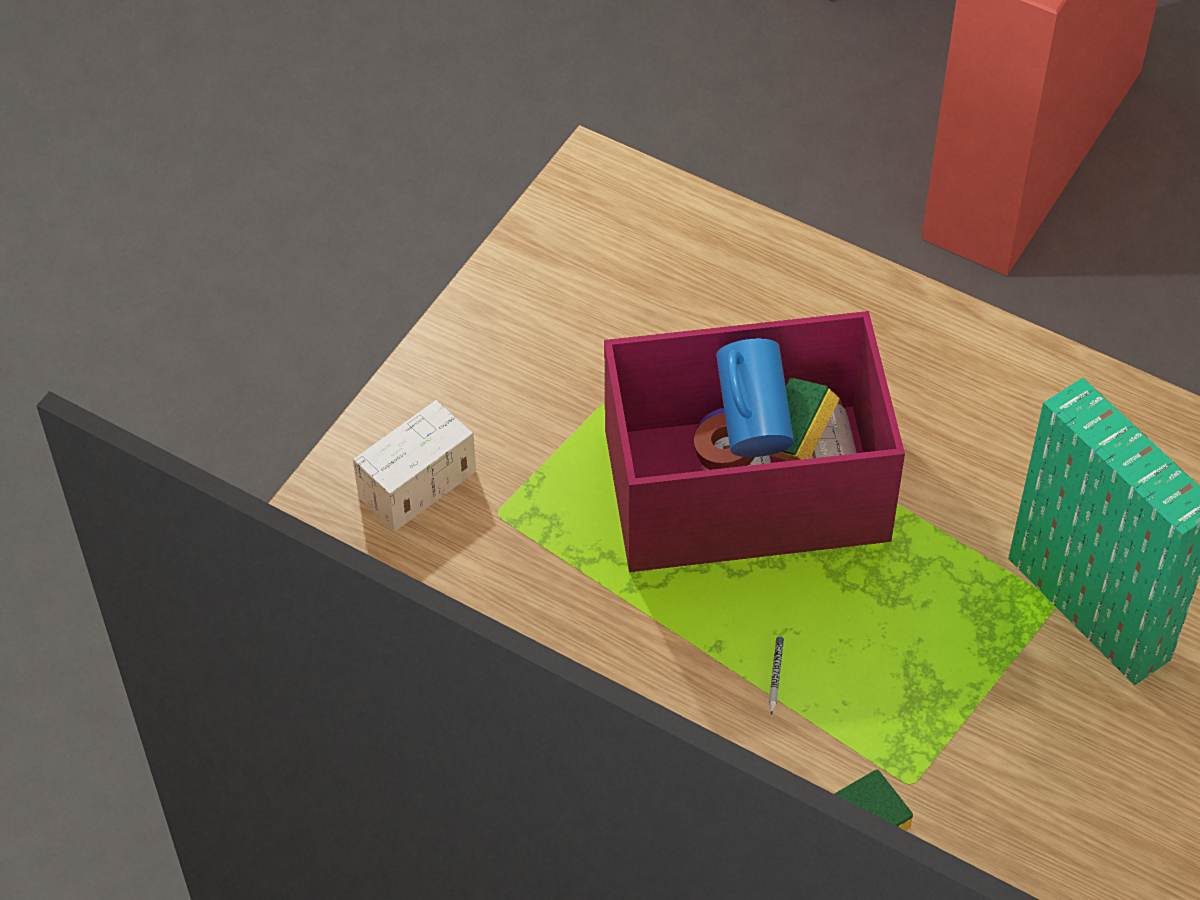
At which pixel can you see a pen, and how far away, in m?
(776, 673), 2.734 m

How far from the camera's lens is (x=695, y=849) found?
2.294m

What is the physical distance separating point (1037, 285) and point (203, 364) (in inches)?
55.15

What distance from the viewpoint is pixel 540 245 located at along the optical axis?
310.9 centimetres

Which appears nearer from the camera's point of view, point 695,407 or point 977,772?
point 977,772

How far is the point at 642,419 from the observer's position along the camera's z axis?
2919 mm

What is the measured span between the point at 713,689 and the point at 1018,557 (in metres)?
0.379

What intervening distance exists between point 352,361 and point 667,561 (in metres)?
1.447

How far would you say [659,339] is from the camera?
9.193 ft

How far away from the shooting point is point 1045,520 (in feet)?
8.903

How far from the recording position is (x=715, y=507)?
2.741 metres

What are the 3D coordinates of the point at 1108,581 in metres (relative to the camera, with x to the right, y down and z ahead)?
(0.539, 0.139, 2.665)

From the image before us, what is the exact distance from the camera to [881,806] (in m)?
2.615

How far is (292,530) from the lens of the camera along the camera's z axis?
2.279 m

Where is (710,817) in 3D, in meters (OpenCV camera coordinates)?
(0.098, 0.326, 2.229)

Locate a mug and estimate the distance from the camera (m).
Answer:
[754,398], 2.734 m

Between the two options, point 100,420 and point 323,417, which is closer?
point 100,420

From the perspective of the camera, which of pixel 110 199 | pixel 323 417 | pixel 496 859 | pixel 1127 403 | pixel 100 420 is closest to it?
pixel 100 420

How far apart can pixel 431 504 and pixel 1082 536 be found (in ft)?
2.417
